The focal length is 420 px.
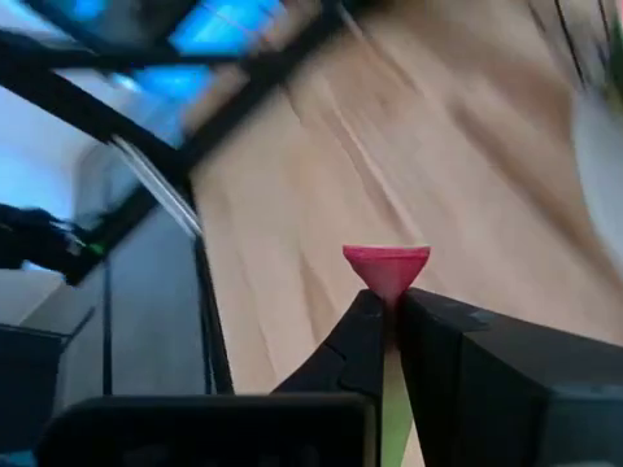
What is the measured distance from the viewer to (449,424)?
2.32 inches

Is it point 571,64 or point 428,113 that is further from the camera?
point 428,113

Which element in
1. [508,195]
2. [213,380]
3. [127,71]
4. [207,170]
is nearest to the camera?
[508,195]

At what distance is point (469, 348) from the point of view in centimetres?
6.3

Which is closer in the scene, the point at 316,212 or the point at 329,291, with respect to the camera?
the point at 329,291

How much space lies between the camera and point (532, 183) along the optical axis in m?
0.299

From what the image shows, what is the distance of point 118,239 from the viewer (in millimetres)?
675

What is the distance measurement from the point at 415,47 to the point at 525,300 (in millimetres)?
289

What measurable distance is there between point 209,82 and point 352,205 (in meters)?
0.381

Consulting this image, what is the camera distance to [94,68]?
1.603ft

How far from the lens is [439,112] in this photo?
37.9 cm

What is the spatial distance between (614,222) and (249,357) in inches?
12.91

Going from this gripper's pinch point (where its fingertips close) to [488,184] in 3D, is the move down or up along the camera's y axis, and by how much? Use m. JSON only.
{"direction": "up", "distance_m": 0.057}

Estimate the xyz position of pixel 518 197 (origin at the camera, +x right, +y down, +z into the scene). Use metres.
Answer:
(0.156, -0.027, 0.302)

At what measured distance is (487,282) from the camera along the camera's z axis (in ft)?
0.964

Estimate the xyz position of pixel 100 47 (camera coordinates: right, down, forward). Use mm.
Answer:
(-232, -206, 483)

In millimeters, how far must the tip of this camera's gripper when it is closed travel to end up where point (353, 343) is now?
40

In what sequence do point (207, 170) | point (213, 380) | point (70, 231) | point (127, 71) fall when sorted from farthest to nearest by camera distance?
point (70, 231) → point (207, 170) → point (127, 71) → point (213, 380)

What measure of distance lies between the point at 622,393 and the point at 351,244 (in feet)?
1.168

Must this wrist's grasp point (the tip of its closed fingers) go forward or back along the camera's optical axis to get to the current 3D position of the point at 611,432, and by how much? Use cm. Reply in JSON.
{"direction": "back", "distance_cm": 7.5}

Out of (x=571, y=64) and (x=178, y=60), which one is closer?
(x=571, y=64)

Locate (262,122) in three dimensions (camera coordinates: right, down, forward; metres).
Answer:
(-0.062, -0.145, 0.555)

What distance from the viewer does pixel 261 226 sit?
1.571ft

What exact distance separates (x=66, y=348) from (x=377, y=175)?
8.020 ft

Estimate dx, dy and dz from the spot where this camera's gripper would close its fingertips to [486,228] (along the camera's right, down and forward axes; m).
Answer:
(0.113, -0.022, 0.202)

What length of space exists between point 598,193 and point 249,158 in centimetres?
39.4

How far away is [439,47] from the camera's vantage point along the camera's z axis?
16.11 inches
